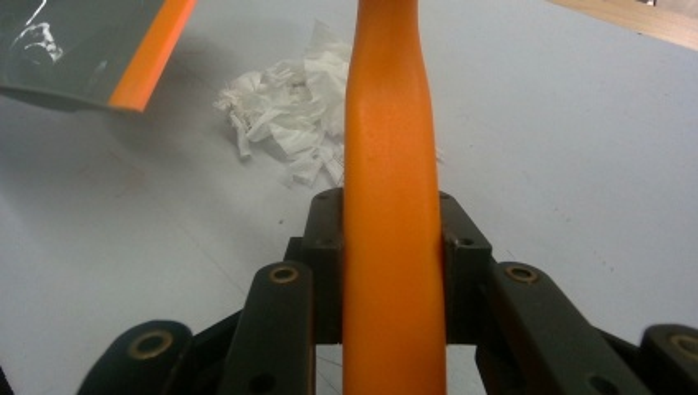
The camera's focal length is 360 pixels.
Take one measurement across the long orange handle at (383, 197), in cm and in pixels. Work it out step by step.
Real span ≈ 2.2 cm
Edge pixels: (344, 198), (436, 196)
Span in the image = sqrt((436 - 344)^2 + (198 - 196)^2) = 92 px
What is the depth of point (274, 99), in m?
0.244
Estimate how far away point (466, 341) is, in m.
0.080
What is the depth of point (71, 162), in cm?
25.7
